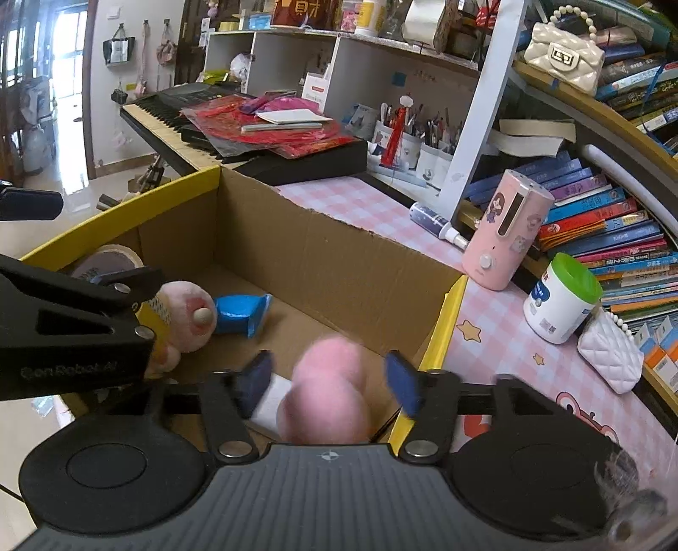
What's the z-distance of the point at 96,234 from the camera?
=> 17.7 centimeters
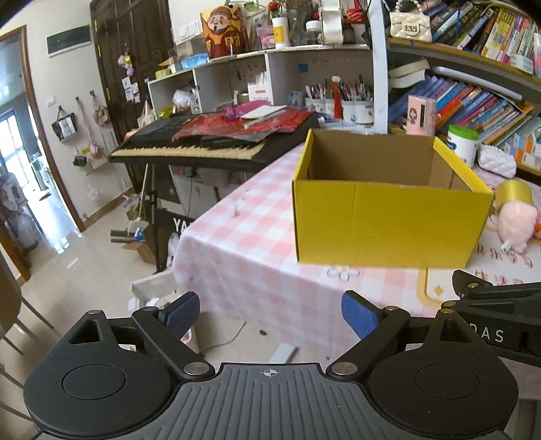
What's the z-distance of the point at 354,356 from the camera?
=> 6.5 centimeters
